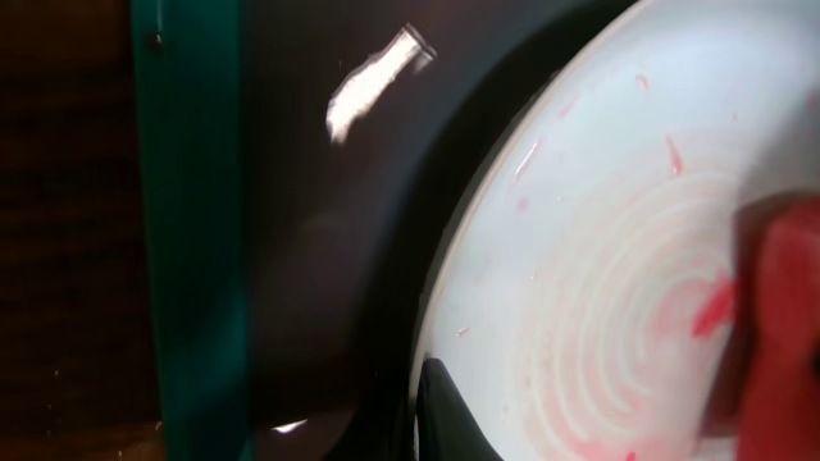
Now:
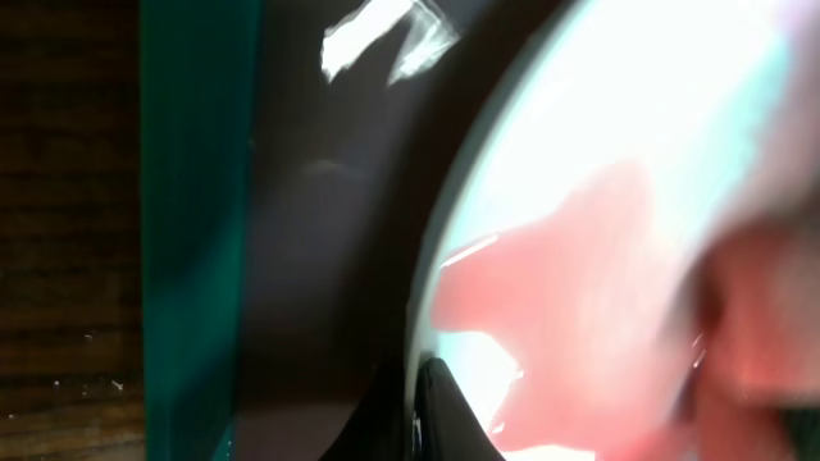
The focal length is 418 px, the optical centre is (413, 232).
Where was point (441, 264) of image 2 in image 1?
[424, 346]
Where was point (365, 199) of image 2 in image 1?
[344, 301]
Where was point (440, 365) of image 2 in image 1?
on the gripper
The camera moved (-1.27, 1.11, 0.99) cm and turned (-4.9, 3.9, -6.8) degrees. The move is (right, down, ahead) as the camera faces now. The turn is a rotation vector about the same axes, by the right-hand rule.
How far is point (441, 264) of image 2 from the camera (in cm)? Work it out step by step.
Match in image 1: (424, 346)
Lens distortion: small
Without the rotation = (424, 346) rotated by (4.9, -3.9, 6.8) degrees = (384, 307)
Disparity in x = 384 - 441 = -57 px
Pixels from centre = 384 - 413 = -29 px
Depth = (focal length * move right - pixels from centre * move ahead) / disparity = (418 * (-1.27) - (-29) * 0.99) / (-57) = (-530.86 - (-28.71)) / (-57) = -502.15 / (-57) = 8.8 cm
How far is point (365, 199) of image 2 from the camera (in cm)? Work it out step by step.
Match in image 1: (344, 301)
Lens distortion: small
Without the rotation = (344, 301) rotated by (4.9, -3.9, 6.8) degrees = (310, 255)
Disparity in y = 255 - 199 = 56 px
Pixels from centre = 255 - 232 = 23 px
Depth = (focal length * move down - pixels from centre * move ahead) / disparity = (418 * 1.11 - 23 * 0.99) / 56 = (463.98 - 22.77) / 56 = 441.21 / 56 = 7.9 cm
